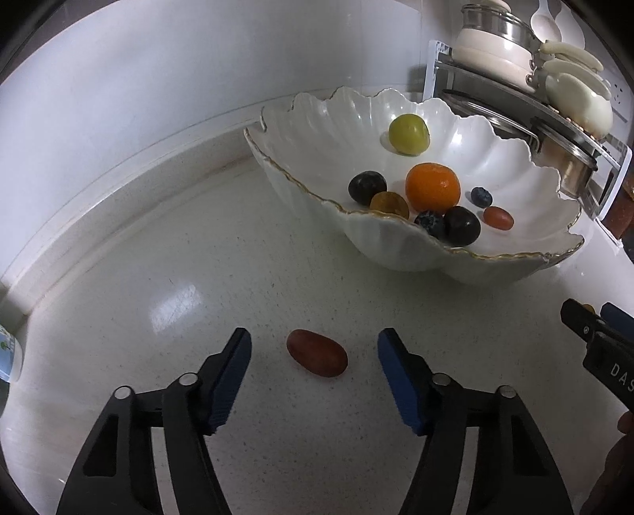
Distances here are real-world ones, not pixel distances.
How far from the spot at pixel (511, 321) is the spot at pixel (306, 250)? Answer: 15.5cm.
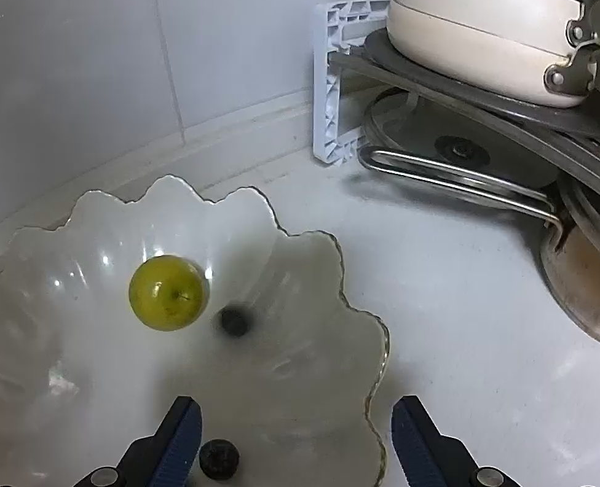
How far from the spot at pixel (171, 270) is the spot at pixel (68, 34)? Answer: 19.8cm.
